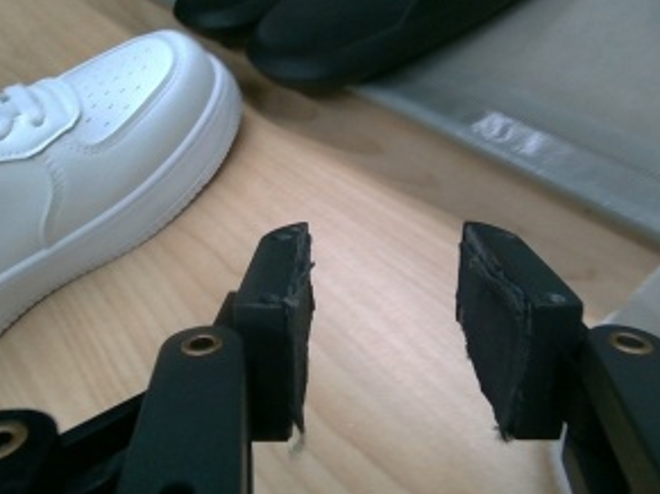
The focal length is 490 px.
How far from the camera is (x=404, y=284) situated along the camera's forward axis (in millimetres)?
211

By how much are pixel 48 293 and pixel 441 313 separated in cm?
19.5

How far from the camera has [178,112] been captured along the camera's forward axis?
0.795 feet

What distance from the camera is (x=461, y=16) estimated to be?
10.23 inches

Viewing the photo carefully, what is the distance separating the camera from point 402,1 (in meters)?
0.256

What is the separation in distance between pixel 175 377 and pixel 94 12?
0.450 metres

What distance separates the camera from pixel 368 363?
19.6 cm

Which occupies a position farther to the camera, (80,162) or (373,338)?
(80,162)

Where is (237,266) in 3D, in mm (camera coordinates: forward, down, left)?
(238, 9, 44)

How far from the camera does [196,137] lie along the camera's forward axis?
0.824 feet

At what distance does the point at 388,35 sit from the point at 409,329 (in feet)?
0.496

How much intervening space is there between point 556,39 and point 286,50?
147 mm

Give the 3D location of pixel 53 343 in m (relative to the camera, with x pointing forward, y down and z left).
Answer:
(0.241, 0.046, 0.133)

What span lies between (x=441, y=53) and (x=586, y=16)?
0.268 ft

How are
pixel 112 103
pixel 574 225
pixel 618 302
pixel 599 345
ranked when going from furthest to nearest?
pixel 112 103 → pixel 574 225 → pixel 618 302 → pixel 599 345

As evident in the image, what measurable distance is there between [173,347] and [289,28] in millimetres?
238

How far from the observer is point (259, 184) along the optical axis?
26.3 centimetres

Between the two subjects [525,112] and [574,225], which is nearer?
[574,225]

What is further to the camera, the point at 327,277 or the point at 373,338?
the point at 327,277

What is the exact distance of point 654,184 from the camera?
0.201m

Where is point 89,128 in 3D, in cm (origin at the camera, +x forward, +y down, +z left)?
(22.4, -5.4, 10.8)

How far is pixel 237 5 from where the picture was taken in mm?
297

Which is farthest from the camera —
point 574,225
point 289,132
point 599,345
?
point 289,132
